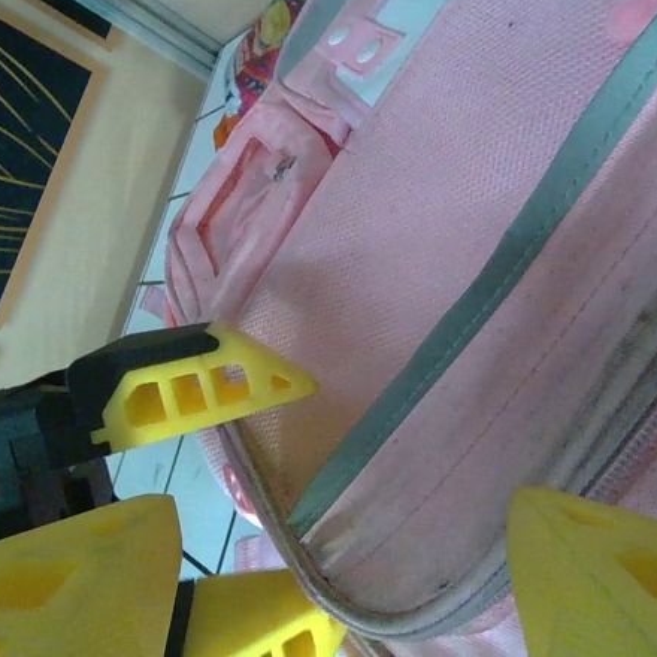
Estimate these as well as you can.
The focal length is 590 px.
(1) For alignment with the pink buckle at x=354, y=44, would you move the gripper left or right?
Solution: Right.
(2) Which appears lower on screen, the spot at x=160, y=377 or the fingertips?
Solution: The fingertips.
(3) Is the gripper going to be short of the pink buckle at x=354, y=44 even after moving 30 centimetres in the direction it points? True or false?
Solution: false
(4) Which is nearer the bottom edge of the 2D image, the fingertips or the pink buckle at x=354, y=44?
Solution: The fingertips.
